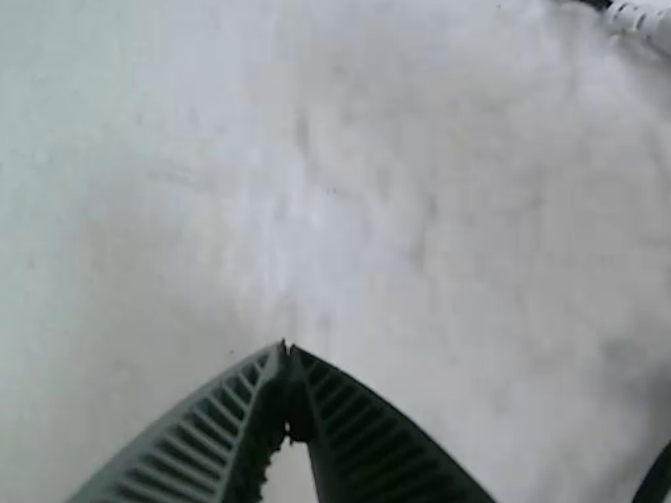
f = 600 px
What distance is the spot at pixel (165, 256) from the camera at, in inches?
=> 7.2
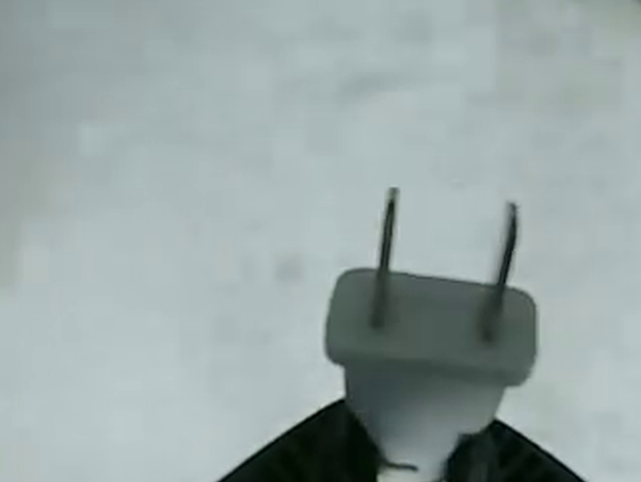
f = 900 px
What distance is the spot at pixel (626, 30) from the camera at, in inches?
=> 7.8
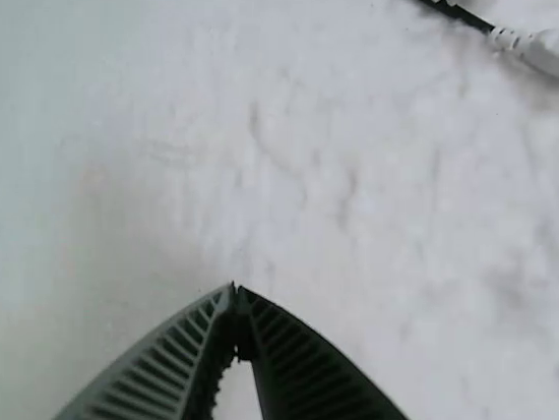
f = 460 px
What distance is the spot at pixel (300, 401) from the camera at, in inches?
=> 3.6
